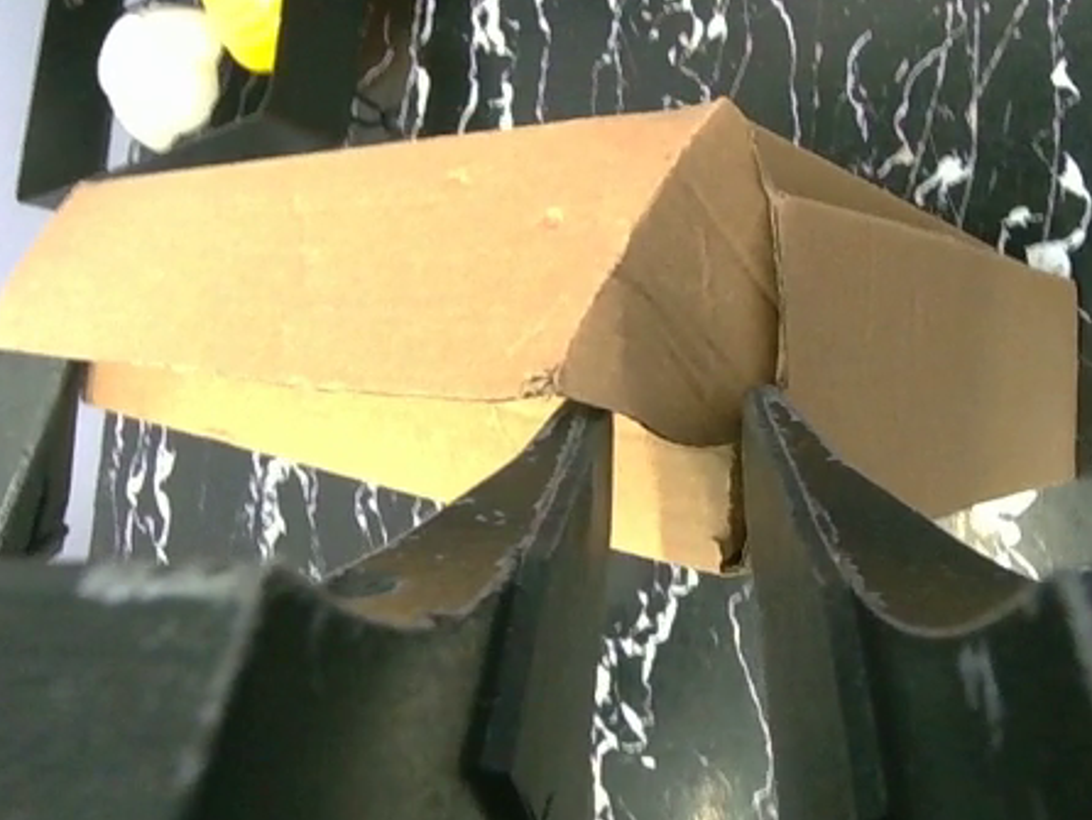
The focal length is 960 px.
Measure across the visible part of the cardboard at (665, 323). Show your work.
Physical span ≈ 28.5 cm
Endpoints: (131, 179), (1074, 434)
Apparent span = √((1074 − 131)² + (434 − 179)²) = 977 px
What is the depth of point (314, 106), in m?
0.492
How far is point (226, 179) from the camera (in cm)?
23.8
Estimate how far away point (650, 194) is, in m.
0.141
